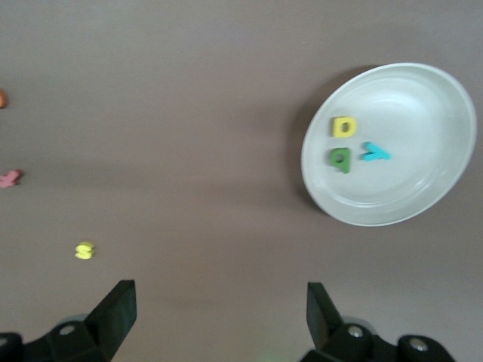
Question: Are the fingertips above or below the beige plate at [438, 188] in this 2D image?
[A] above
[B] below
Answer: B

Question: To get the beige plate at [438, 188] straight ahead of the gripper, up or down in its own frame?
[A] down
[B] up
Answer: B

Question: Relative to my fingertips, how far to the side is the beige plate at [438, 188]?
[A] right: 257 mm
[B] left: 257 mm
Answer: A

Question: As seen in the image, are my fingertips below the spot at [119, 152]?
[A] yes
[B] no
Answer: A

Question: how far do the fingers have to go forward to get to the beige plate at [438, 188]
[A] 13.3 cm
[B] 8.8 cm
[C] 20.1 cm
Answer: C

